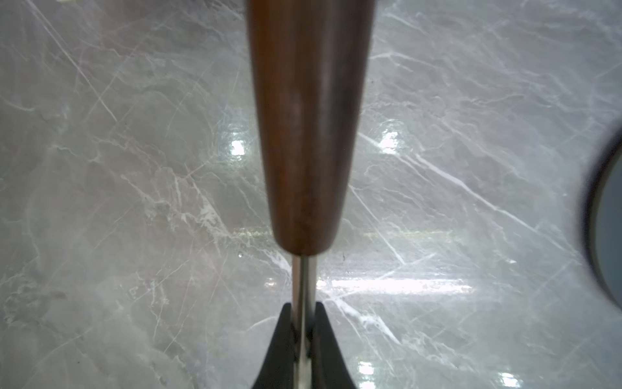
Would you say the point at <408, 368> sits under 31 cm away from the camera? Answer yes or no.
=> yes
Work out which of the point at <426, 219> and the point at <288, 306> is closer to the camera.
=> the point at <288, 306>
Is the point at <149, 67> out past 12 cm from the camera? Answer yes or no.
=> yes
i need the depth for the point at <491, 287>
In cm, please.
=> 13.7 cm
